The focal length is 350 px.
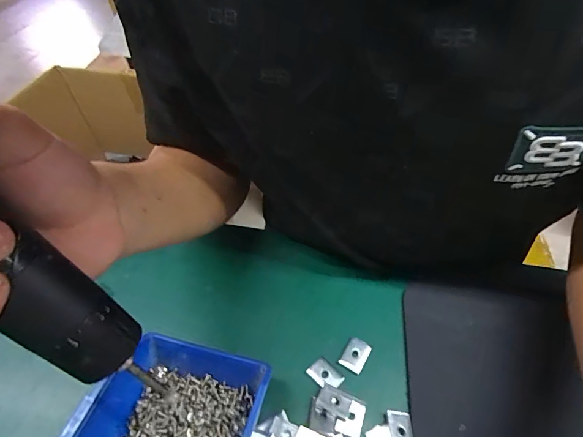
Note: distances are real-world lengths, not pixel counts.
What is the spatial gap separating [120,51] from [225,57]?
142.3 centimetres

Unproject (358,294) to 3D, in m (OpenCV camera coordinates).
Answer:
(0.069, 0.078, 0.354)

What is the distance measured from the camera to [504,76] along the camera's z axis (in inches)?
6.82

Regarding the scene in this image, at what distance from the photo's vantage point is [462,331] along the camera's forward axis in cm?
32.1

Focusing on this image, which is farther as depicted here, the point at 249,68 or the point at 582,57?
the point at 249,68

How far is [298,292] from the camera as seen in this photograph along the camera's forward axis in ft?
1.165

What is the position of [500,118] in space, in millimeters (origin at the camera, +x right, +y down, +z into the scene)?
(115, -55, 186)

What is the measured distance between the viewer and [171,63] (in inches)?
10.07

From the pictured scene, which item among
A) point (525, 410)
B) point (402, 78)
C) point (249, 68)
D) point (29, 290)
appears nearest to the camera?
point (29, 290)

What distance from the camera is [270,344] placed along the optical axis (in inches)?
12.99

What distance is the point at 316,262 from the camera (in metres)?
0.374

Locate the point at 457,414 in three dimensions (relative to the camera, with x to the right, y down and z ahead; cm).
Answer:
(13.7, 16.1, 28.0)

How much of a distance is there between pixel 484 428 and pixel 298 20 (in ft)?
1.064

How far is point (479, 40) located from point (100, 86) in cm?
113.0

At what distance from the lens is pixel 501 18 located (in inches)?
6.22

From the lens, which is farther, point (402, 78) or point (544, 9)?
point (402, 78)

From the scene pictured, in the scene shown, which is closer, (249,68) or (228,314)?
(249,68)

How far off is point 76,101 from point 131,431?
94.2 cm

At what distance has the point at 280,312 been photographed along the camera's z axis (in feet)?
1.138

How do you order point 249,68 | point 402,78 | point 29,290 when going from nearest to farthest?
point 29,290, point 402,78, point 249,68

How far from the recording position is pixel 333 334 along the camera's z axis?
0.327 metres

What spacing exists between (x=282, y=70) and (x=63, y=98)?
922mm

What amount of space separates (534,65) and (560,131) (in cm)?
4.0
